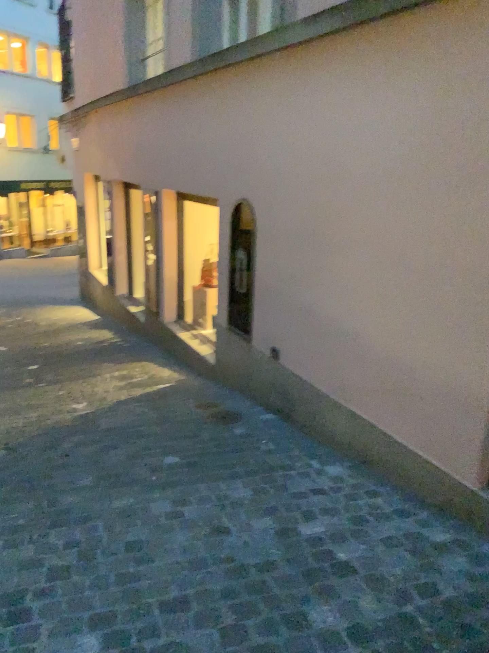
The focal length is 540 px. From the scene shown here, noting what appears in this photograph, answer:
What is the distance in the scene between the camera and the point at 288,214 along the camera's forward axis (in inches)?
143

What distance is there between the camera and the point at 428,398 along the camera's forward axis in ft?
8.52

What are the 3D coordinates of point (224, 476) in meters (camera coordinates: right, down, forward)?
(-0.10, 0.85, 2.92)

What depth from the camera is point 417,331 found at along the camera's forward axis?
2619mm

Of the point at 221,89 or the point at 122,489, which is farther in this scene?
the point at 221,89

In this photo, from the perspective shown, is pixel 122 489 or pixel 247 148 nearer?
pixel 122 489

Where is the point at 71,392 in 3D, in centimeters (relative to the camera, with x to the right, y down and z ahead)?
(-143, 61, 447)

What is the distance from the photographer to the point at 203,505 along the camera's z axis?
8.55 feet

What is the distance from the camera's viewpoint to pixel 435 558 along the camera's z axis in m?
2.13

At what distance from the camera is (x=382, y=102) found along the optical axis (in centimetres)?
269

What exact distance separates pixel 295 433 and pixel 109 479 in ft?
4.05

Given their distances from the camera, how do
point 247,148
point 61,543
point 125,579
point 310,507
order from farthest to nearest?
point 247,148 > point 310,507 > point 61,543 > point 125,579

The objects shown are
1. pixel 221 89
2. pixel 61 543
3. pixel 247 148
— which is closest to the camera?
pixel 61 543

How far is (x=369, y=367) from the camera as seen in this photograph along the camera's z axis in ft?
9.84

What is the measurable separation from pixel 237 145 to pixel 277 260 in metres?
1.10

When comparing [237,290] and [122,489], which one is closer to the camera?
[122,489]

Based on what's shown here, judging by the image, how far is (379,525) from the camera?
2.38m

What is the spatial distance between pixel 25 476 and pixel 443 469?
7.18 ft

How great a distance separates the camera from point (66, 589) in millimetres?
2016

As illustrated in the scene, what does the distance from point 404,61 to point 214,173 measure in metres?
2.46

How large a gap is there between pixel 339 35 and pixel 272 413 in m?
2.47

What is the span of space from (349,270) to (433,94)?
3.34 ft

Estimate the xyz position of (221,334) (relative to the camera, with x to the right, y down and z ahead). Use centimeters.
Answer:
(-20, 13, 484)
